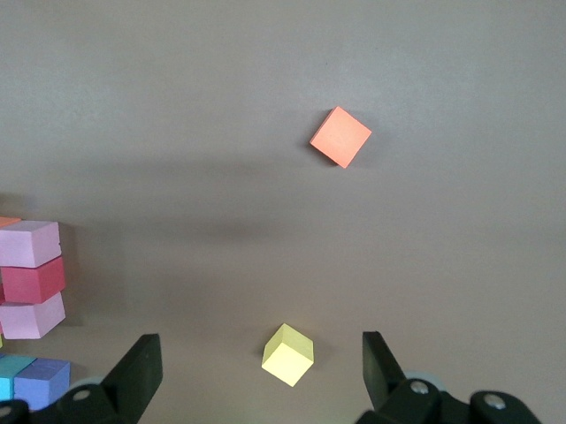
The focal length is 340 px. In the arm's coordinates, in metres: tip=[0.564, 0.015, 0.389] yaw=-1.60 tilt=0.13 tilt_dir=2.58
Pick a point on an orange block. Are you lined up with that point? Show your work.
Orange block: pixel (340, 136)
Going straight down, the gripper lands at: (292, 194)
Error right in the image: about 0.069 m
Error up in the image: about 0.091 m
Image right, in the arm's axes = (cos(yaw), sin(yaw)) = (cos(-1.60), sin(-1.60)) = (-0.029, -1.000)
Image up, in the arm's axes = (-sin(yaw), cos(yaw)) = (1.000, -0.029)
Move = error right * image right + error up * image up = 0.069 * (-0.029, -1.000) + 0.091 * (1.000, -0.029) = (0.089, -0.072) m
Target = tip + move = (0.564, 0.015) + (0.089, -0.072) = (0.653, -0.057) m
Length of the move = sqrt(0.089^2 + (-0.072)^2) = 0.114 m
Lined up (within 0.02 m)? 0.114 >= 0.02, so no
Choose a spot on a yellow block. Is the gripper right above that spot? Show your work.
Yellow block: pixel (287, 353)
Going straight down, the gripper lands at: (292, 194)
Error right in the image: about -0.008 m
Error up in the image: about -0.249 m
Image right, in the arm's axes = (cos(yaw), sin(yaw)) = (cos(-1.60), sin(-1.60)) = (-0.029, -1.000)
Image up, in the arm's axes = (-sin(yaw), cos(yaw)) = (1.000, -0.029)
Move = error right * image right + error up * image up = -0.008 * (-0.029, -1.000) + (-0.249) * (1.000, -0.029) = (-0.249, 0.015) m
Target = tip + move = (0.564, 0.015) + (-0.249, 0.015) = (0.315, 0.030) m
Length of the move = sqrt((-0.249)^2 + 0.015^2) = 0.249 m
Lined up (within 0.02 m)? 0.249 >= 0.02, so no
